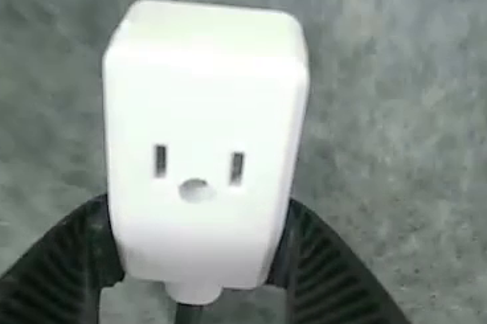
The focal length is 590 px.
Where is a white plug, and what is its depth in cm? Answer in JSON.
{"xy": [208, 81], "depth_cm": 9.2}
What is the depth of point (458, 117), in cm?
13.9
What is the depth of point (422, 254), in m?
0.144
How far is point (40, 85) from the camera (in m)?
0.129
